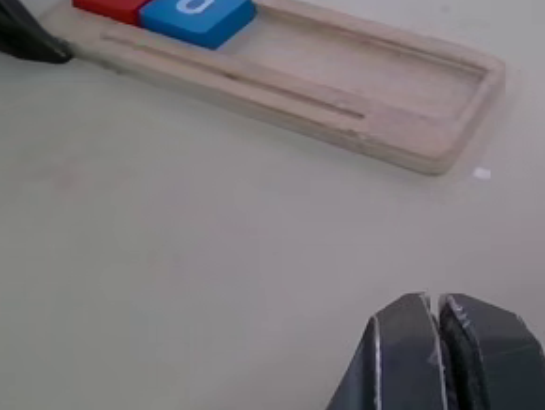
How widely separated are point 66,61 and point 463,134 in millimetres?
149

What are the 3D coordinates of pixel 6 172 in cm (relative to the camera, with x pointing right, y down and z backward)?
(-8.4, -1.0, -25.0)

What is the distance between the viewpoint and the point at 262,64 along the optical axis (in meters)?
0.276

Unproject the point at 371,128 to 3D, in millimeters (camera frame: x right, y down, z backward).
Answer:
(32, -24, -241)

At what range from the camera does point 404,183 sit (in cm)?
22.7

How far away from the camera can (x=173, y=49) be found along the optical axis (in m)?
0.282

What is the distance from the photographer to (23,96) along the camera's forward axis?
0.280 m

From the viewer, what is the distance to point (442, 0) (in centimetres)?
29.2

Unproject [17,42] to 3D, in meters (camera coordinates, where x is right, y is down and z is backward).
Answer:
(-0.091, -0.058, -0.289)

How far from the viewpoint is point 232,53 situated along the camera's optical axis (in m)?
0.283

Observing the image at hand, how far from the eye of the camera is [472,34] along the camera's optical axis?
276 mm

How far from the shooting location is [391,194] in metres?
0.224

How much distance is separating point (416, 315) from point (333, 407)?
16 mm

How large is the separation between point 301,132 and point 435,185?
0.050 m

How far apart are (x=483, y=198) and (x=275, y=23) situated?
11.8 cm

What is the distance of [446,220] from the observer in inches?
8.41
